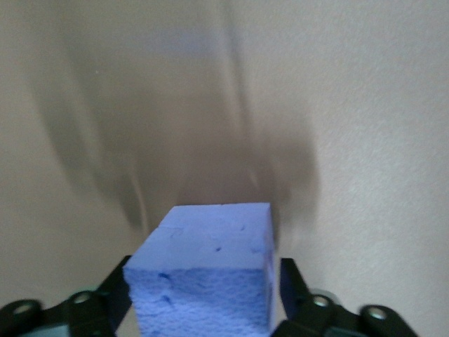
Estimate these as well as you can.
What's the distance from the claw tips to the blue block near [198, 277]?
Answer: 65 millimeters
